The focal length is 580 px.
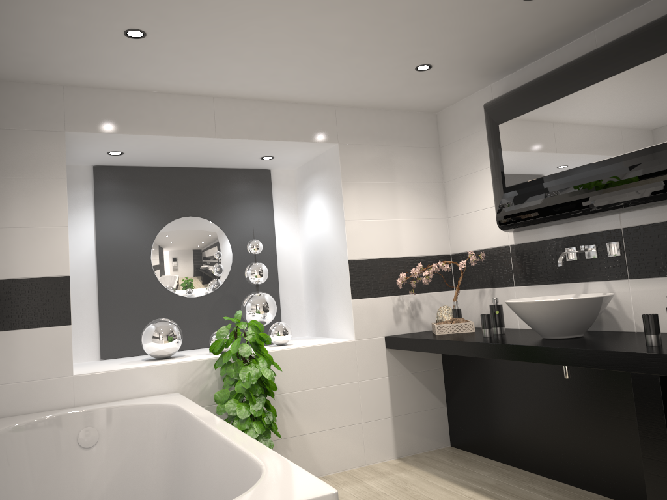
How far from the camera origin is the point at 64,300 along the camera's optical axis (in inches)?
128

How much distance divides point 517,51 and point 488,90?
1.89 ft

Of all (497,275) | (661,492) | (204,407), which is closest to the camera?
(661,492)

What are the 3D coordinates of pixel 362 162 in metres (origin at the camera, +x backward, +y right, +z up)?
(-4.22, 0.21, 0.50)

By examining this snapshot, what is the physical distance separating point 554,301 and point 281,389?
70.9 inches

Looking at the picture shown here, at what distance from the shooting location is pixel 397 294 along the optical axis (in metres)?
4.20

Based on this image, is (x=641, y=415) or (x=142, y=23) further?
(x=142, y=23)

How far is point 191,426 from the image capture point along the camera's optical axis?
8.82ft

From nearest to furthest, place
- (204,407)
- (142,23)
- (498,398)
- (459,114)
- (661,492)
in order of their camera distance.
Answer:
1. (661,492)
2. (142,23)
3. (204,407)
4. (498,398)
5. (459,114)

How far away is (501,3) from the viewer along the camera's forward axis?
2841 millimetres

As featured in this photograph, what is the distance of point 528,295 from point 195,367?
7.09ft

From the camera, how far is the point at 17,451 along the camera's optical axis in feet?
9.16

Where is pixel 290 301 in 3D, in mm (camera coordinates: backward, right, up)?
(-4737, -350, -575)

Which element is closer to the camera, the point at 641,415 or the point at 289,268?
the point at 641,415

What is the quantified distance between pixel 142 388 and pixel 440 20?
2.63m

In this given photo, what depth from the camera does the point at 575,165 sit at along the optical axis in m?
3.07

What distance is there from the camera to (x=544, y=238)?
3.61 metres

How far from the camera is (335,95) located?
3.97 meters

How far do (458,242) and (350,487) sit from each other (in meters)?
1.90

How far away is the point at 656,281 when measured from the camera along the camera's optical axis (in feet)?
9.69

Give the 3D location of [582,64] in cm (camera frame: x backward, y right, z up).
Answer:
(-305, 131, 88)

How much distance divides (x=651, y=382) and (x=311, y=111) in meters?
2.71
